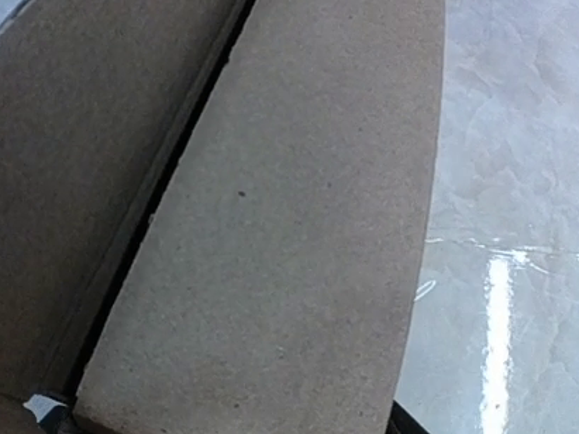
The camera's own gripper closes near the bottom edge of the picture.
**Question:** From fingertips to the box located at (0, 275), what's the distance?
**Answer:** 5.6cm

